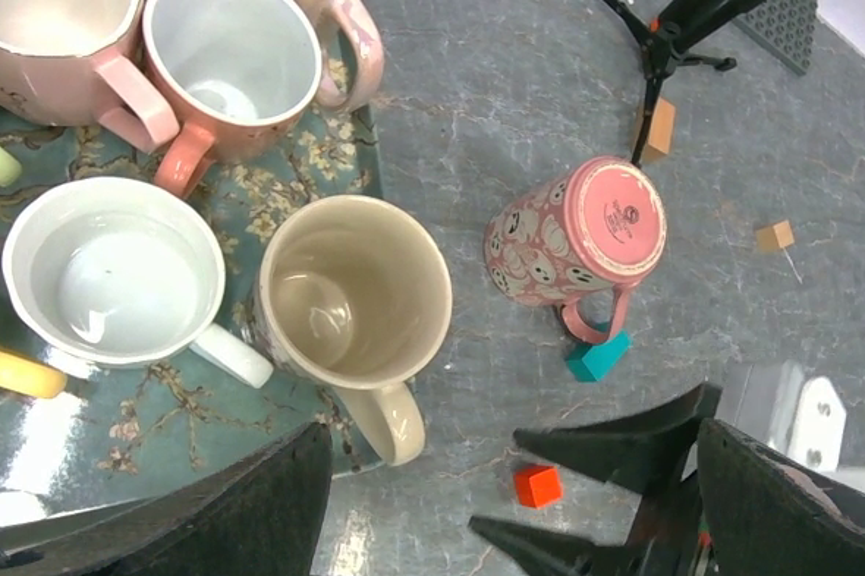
* **L/R of the teal block seen at (590,362) w.r.t. gripper:** right
* **fingertip approach offset of the teal block seen at (590,362) (millimeters):** 238
* **the cream mug seen at (352,301) observed depth (millimeters):** 412
* **end effector tip to the tray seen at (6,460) distance (millimeters):** 332
